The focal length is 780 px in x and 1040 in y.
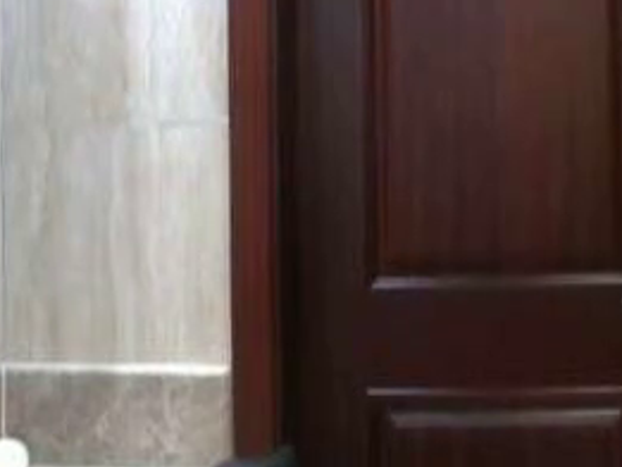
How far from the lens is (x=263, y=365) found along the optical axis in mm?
1204

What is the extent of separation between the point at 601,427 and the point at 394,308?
36.5cm

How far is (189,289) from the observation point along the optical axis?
1.26 metres

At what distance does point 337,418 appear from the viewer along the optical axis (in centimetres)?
129.1

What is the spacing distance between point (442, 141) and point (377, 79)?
13.3 centimetres

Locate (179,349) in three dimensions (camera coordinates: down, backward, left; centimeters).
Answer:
(13.6, -125.7, 19.8)

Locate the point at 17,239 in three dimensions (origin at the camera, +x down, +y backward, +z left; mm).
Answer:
(7, -1326, 458)

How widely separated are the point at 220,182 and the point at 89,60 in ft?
0.87

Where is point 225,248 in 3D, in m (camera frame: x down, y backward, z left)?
(0.019, -1.247, 0.128)

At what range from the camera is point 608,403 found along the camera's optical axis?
3.884 feet

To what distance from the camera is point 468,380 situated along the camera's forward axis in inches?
48.89

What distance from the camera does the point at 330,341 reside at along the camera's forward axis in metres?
1.29

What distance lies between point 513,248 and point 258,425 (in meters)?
0.45

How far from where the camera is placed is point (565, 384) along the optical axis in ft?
3.94

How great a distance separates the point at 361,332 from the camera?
1284 mm

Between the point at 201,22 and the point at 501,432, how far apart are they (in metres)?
0.69

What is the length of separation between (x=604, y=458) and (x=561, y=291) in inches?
8.32

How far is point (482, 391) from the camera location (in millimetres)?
1236
